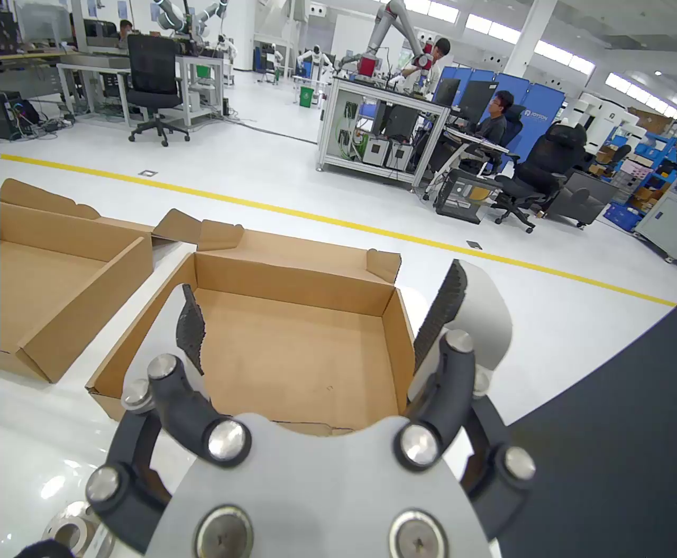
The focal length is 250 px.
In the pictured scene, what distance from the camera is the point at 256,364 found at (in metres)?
0.326

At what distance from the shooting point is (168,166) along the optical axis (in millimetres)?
2308

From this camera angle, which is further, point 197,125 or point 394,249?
point 197,125

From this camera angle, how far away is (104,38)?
306.6cm

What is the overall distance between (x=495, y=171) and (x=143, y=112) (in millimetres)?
4399

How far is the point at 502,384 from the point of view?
4.065 feet

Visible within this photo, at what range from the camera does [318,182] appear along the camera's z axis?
2.567m

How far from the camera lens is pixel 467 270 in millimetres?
93

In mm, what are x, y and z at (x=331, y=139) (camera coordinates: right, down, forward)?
(85, -1399, 2652)

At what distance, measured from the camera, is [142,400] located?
7.3 cm

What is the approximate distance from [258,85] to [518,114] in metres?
5.592

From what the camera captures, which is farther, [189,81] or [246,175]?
[189,81]

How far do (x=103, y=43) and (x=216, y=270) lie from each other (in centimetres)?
490.5

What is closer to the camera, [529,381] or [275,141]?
[529,381]

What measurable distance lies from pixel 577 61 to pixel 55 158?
9492mm

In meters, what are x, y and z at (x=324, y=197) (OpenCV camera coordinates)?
(0.006, -0.673, 2.332)

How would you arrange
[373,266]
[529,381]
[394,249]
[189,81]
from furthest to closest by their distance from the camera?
[189,81] → [394,249] → [529,381] → [373,266]

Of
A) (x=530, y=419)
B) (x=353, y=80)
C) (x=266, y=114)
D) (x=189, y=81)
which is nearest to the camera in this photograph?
(x=530, y=419)

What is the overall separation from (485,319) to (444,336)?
0.052ft

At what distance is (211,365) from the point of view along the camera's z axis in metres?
0.315

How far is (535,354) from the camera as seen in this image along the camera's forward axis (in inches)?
56.16

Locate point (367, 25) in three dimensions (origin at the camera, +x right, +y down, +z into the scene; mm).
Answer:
(1029, -5473, 5284)

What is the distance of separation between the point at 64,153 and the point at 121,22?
283.9 cm
